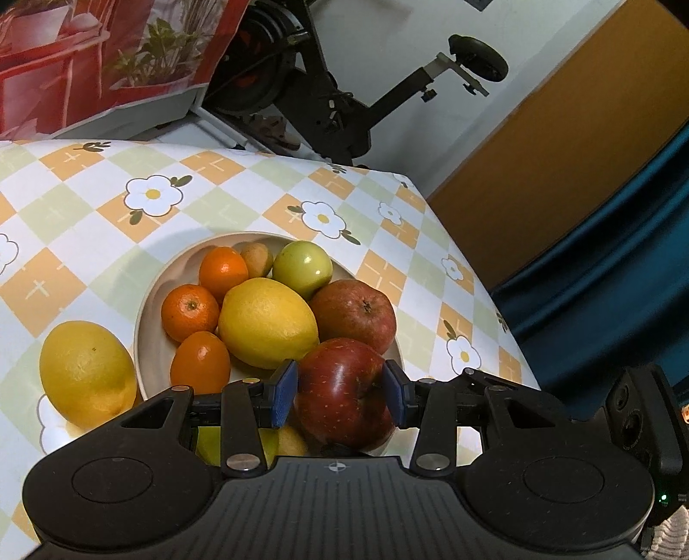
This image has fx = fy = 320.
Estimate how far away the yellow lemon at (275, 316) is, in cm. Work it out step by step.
Physical size ≈ 5.4 cm
Edge pixels: (229, 349), (302, 298)
Size in the image = sqrt((302 - 229)^2 + (349 - 298)^2) = 89 px
Depth = focal length * physical size / size in the image = 320 * 5.4 / 89 = 19.4 cm
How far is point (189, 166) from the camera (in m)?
0.289
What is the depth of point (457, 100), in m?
1.045
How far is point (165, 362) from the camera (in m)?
0.177
